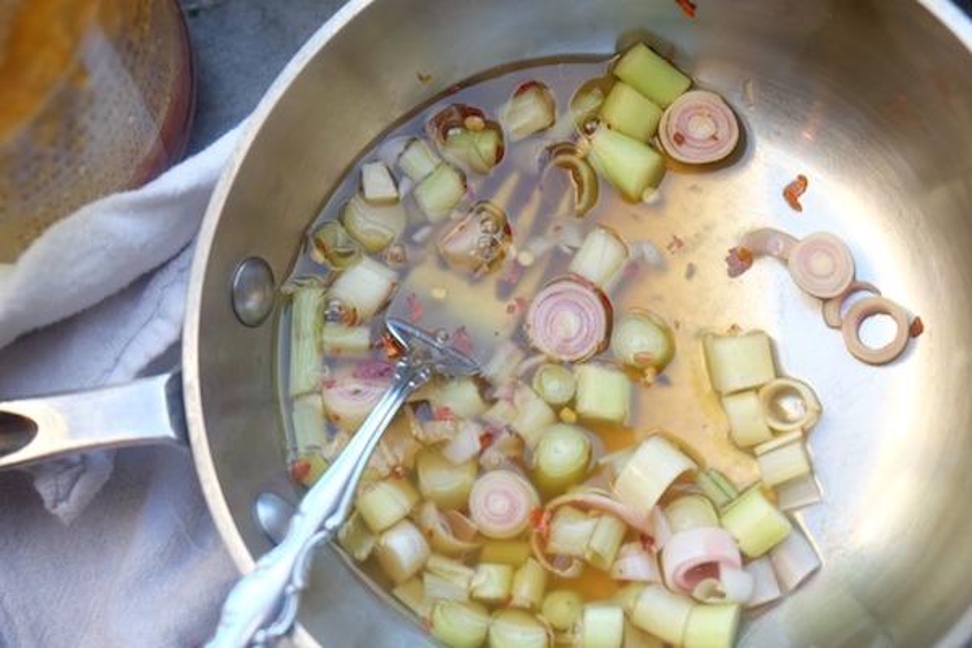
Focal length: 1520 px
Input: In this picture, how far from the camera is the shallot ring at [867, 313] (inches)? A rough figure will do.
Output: ~14 inches
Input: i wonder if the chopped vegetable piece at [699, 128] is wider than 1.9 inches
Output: Nope
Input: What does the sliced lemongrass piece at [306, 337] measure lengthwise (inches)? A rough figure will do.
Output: ~1 inch
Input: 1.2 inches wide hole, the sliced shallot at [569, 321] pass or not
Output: Yep
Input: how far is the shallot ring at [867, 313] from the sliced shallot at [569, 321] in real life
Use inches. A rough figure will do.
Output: ~3 inches
